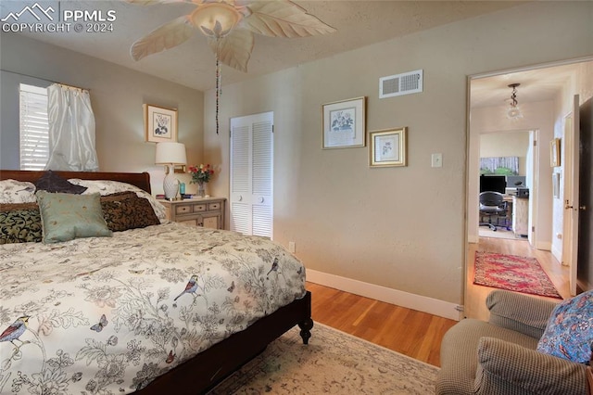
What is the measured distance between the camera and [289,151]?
3.41m

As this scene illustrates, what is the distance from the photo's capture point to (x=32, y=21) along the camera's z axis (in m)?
2.39

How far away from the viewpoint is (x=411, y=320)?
2.43m

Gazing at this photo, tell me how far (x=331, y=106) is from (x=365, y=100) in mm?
385

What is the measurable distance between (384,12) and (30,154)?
3383 millimetres

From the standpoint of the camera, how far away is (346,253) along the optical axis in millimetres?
3039

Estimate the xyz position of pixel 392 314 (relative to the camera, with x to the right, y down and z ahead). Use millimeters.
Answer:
(854, 1044, 2523)

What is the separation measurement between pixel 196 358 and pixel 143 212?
156 cm

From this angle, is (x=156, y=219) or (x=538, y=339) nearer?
(x=538, y=339)

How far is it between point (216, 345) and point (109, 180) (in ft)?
8.06

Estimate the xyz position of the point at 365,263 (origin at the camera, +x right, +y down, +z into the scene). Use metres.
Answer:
(0.71, 0.68, 2.91)

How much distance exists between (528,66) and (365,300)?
7.82 feet

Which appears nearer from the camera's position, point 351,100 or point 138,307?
point 138,307

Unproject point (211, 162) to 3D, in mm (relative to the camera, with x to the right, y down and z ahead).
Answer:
(-1266, -519, 4230)

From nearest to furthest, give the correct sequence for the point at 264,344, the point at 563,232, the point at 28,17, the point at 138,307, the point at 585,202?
the point at 138,307, the point at 264,344, the point at 28,17, the point at 585,202, the point at 563,232

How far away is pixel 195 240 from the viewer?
73.9 inches

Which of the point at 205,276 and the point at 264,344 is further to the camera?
the point at 264,344

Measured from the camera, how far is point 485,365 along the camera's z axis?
98 centimetres

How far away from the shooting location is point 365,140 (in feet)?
9.41

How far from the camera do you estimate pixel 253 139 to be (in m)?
3.74

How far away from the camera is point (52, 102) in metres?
2.74

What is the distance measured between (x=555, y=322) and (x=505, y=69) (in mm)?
1946

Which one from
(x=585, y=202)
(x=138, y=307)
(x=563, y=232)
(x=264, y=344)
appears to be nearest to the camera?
(x=138, y=307)
